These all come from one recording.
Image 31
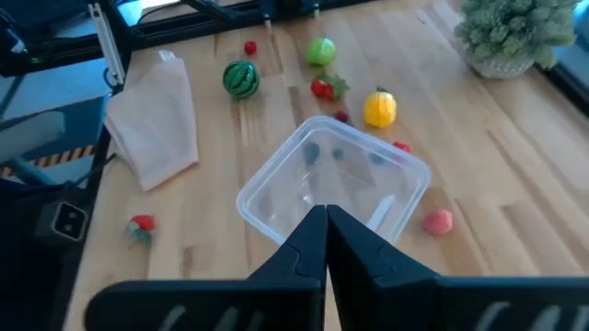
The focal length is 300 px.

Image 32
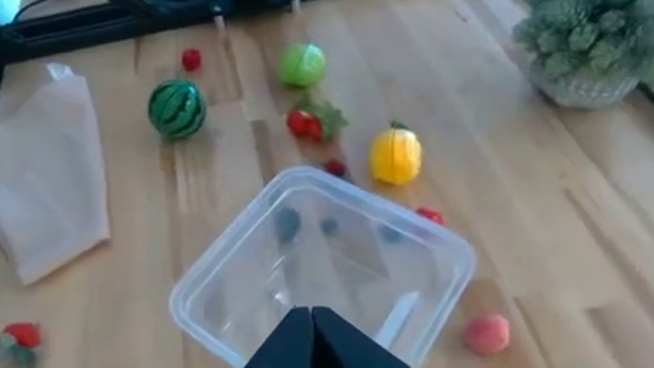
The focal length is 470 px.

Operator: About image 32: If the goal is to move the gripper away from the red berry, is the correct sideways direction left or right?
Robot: right
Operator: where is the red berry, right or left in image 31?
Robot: left
